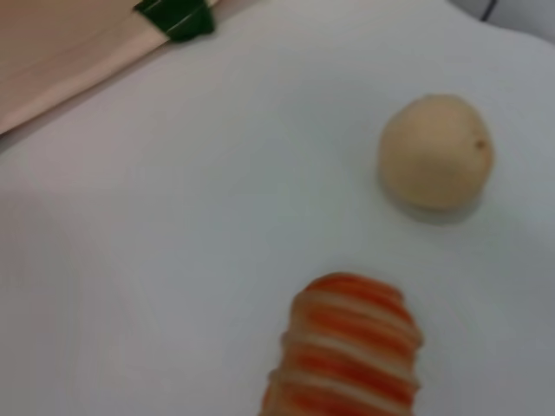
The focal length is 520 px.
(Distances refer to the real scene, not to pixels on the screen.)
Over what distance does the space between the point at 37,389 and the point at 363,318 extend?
147mm

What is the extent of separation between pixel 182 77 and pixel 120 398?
7.40 inches

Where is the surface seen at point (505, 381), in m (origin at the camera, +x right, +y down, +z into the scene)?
(0.105, 0.082, 0.252)

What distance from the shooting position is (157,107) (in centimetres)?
31.2

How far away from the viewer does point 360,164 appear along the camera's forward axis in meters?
0.304

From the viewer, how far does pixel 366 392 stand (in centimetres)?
20.4

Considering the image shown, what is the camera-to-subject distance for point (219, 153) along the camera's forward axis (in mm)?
300

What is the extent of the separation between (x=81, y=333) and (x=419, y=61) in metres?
0.259

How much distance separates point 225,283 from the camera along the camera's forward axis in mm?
264

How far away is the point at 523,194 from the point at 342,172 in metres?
0.104

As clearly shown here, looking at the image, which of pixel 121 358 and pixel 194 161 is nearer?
pixel 121 358

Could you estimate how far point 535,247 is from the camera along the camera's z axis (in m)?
0.287

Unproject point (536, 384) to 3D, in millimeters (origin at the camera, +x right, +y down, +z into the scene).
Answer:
(121, 84, 253)

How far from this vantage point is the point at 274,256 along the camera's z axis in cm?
27.3

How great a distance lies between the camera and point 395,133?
0.265 meters

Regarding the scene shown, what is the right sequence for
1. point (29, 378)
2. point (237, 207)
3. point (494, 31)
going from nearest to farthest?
point (29, 378) < point (237, 207) < point (494, 31)

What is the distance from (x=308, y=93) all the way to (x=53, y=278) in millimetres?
179

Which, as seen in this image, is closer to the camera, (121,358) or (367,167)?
(121,358)

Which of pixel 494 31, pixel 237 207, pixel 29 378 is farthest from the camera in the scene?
pixel 494 31

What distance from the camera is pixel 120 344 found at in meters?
0.246

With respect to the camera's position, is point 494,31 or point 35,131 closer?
point 35,131

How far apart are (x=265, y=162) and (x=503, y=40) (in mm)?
192

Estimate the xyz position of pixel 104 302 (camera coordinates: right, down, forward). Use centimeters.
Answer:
(-8.6, 4.5, 25.5)
